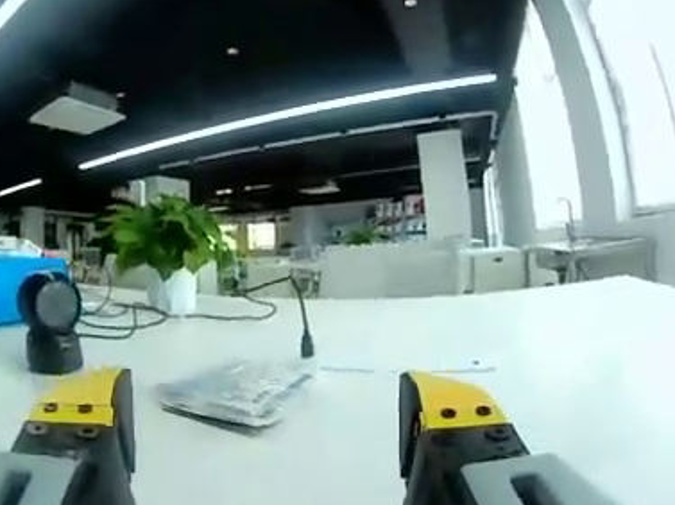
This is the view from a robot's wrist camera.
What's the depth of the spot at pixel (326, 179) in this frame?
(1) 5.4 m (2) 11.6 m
1

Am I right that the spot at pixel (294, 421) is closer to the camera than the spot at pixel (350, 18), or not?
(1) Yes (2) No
1

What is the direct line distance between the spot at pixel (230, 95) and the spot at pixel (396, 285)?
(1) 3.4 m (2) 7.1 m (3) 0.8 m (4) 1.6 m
1

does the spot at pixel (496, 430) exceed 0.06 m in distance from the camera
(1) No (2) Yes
2

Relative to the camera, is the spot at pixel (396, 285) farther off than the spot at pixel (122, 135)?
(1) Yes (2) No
2

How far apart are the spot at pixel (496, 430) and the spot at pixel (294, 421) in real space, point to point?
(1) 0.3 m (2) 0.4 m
1

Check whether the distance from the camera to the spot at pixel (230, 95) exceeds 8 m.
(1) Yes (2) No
2

